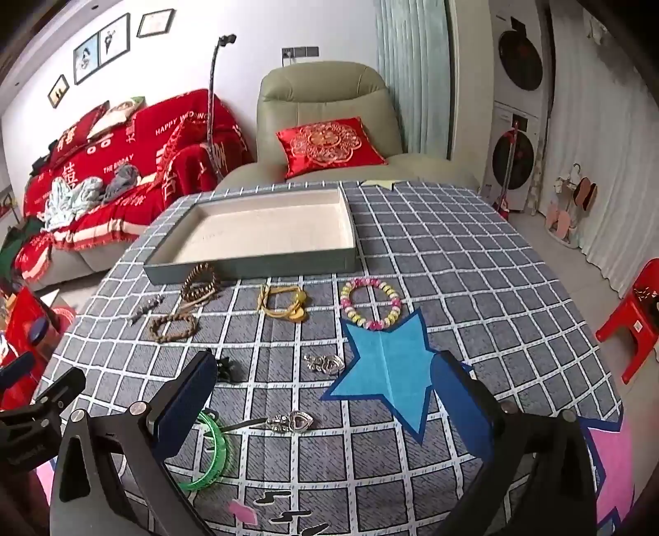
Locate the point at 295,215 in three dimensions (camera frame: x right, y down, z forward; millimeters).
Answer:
(-47, -116, 430)

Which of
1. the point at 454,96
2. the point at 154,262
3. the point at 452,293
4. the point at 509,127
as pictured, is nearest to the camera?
the point at 452,293

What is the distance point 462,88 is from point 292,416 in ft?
4.696

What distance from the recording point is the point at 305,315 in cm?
25.4

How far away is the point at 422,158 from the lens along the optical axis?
3.156ft

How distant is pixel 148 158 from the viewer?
1247 millimetres

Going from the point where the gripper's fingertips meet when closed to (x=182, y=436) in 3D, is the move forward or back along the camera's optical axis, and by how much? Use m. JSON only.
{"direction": "back", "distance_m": 0.061}

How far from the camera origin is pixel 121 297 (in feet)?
0.976

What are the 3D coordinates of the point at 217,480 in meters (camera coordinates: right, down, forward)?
(-0.078, 0.148, 0.134)

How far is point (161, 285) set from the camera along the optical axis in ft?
1.017

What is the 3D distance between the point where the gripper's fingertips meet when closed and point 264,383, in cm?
10.1

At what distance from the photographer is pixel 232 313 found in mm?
265

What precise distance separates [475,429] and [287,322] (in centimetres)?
21.1

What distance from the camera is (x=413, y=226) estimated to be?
0.388 metres

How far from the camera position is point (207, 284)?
30.5cm

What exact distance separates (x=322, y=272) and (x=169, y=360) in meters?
0.202

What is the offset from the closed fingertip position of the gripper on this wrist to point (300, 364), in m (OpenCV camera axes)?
(-0.020, 0.037, 0.087)

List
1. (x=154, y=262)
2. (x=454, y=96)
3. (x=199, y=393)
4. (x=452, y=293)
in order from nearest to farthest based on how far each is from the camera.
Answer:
(x=199, y=393), (x=452, y=293), (x=154, y=262), (x=454, y=96)

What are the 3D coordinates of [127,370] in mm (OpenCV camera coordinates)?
(-214, 97, 204)

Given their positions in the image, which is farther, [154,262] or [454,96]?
[454,96]

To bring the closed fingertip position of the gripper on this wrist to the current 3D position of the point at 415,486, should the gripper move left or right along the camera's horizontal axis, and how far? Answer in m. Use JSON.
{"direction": "right", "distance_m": 0.064}

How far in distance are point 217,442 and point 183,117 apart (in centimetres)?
176.4

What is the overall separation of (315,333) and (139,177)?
1.715 metres

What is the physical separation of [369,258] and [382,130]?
3.838ft

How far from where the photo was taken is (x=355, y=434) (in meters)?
0.164

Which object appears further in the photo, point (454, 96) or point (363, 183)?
point (454, 96)

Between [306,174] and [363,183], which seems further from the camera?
[306,174]
